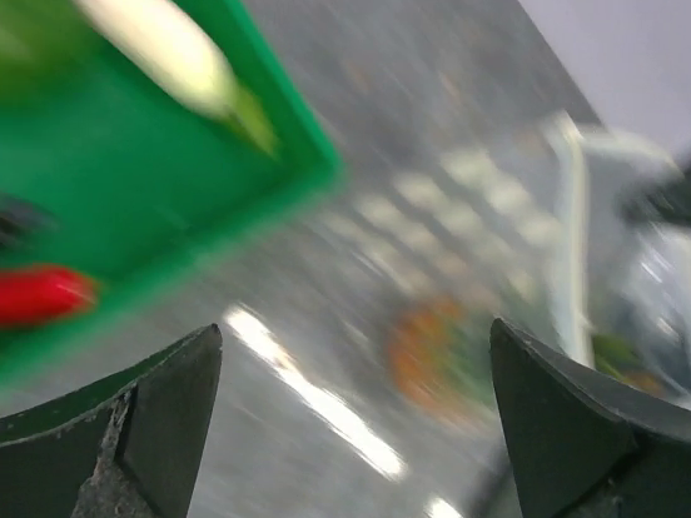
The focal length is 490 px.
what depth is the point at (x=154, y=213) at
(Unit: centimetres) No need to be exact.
Maybe 37 cm.
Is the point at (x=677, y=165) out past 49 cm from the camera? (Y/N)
N.
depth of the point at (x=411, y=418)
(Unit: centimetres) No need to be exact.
45 cm.
